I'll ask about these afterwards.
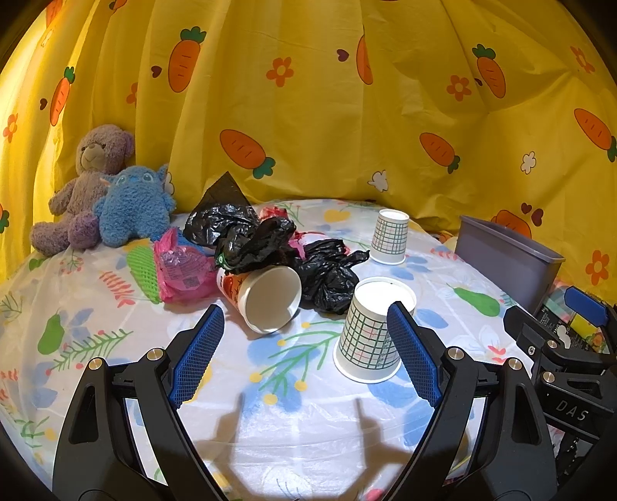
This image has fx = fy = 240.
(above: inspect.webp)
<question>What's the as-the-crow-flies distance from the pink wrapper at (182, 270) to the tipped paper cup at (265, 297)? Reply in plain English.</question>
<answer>The distance is about 9.1 centimeters.</answer>
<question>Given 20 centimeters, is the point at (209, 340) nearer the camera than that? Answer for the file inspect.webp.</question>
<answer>Yep</answer>
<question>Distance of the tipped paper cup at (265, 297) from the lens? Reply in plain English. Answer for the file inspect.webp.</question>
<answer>Its depth is about 21.7 centimeters.</answer>
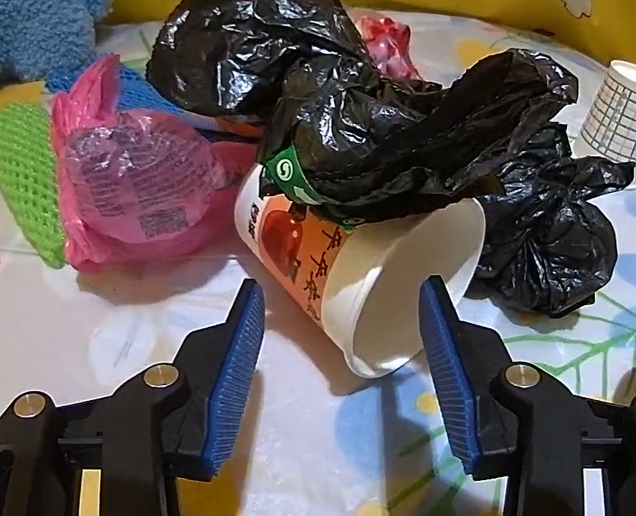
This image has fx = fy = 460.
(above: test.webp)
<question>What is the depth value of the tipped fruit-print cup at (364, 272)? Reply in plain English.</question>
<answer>Roughly 12.7 centimeters from the viewpoint.</answer>
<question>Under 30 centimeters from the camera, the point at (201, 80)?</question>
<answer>Yep</answer>
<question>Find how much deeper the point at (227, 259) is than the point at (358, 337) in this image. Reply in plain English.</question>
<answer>Something like 6.8 centimeters.</answer>
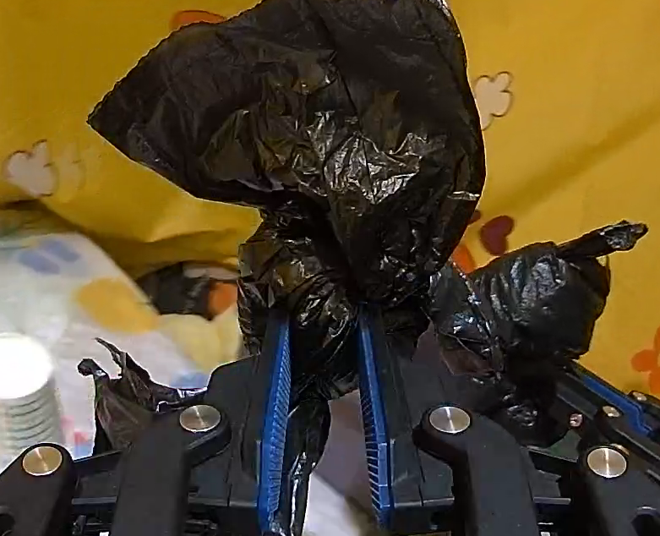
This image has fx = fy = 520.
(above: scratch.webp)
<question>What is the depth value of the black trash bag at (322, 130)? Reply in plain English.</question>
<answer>Maybe 11.1 centimeters.</answer>
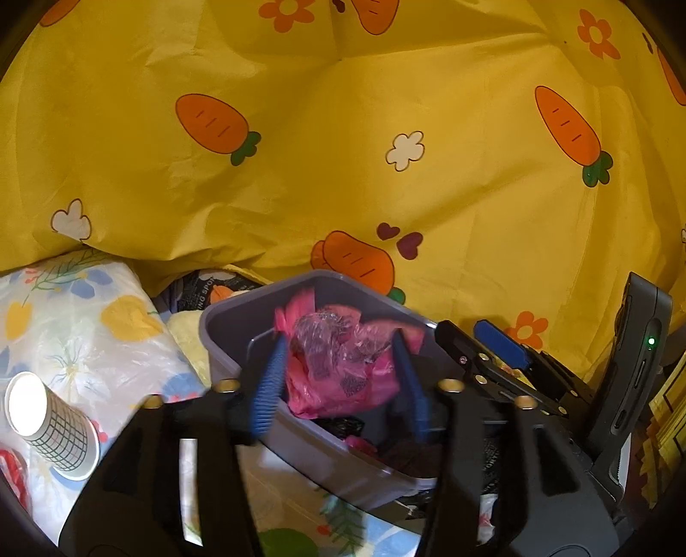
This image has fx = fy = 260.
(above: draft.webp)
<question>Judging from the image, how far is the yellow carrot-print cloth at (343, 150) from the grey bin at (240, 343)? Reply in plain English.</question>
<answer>Around 33.4 centimeters.</answer>
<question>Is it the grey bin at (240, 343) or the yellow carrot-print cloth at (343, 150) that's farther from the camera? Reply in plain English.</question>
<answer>The yellow carrot-print cloth is farther.</answer>
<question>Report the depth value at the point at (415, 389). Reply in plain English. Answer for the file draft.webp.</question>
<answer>Roughly 8.1 centimeters from the viewpoint.</answer>
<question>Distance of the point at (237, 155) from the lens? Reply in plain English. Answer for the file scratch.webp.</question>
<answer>About 11.4 centimeters from the camera.</answer>
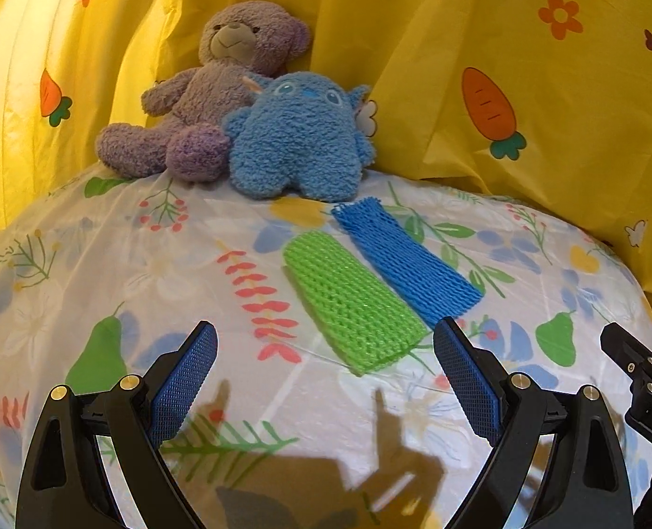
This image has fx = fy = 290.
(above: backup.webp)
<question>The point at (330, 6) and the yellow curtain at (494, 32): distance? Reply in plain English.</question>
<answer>approx 25.0 centimeters</answer>
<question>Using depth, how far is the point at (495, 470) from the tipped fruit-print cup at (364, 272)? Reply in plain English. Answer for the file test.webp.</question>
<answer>I'd say 7.0 centimeters.</answer>
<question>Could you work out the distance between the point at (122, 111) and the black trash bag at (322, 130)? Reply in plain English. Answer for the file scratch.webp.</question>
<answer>Estimated: 5.0 centimeters.</answer>
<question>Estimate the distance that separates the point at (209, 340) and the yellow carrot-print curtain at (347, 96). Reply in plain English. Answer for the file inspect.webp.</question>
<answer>51.8 centimeters or so.</answer>
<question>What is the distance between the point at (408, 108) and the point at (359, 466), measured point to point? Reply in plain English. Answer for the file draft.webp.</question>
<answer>I get 43.9 centimeters.</answer>
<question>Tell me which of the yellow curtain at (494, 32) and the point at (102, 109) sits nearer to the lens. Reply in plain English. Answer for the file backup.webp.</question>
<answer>The yellow curtain at (494, 32) is closer.</answer>
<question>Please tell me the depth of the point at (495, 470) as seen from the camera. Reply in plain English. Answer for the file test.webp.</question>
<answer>6.8 centimeters, roughly.</answer>
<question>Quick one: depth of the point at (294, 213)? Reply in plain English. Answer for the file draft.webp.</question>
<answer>48.0 centimeters or so.</answer>
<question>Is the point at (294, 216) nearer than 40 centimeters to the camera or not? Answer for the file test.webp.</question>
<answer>Yep</answer>
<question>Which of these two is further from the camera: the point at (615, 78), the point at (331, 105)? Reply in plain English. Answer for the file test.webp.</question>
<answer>Probably the point at (615, 78).</answer>
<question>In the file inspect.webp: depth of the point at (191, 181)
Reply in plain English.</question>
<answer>It's 46.2 centimeters away.</answer>
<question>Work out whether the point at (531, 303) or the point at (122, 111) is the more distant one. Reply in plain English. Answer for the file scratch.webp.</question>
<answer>The point at (531, 303), I'd say.</answer>
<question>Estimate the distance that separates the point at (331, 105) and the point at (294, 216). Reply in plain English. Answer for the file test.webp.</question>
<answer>It comes to 4.8 centimeters.</answer>
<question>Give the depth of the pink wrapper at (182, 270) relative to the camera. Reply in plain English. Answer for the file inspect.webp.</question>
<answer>About 21.6 centimeters.</answer>
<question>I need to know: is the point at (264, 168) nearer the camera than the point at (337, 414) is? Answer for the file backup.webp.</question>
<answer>Nope</answer>
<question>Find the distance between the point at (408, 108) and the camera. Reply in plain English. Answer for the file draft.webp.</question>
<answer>Its depth is about 33.6 centimeters.</answer>
